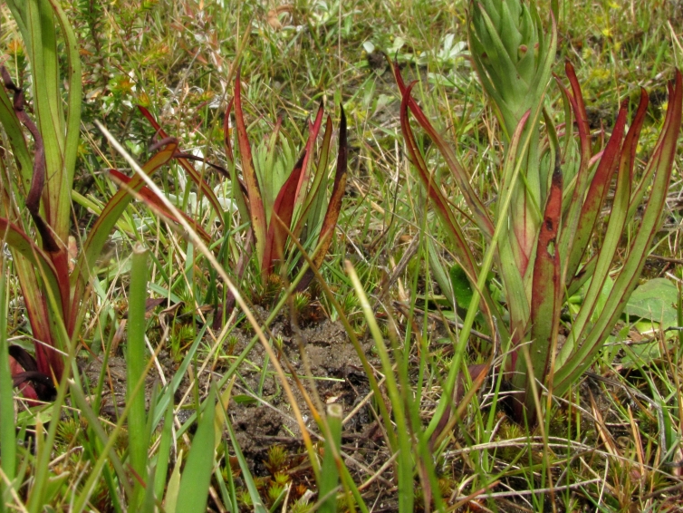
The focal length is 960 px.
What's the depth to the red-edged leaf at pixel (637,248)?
The red-edged leaf at pixel (637,248) sits about 388 millimetres away.

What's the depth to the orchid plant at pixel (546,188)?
The orchid plant at pixel (546,188) sits about 409 millimetres away.

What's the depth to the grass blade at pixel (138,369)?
The grass blade at pixel (138,369) sits about 337 millimetres away.

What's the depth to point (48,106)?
Point (48,106) sits about 395 millimetres away.

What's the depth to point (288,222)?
Point (288,222) sits about 494 millimetres away.

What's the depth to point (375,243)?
Point (375,243) sits about 538 millimetres away.

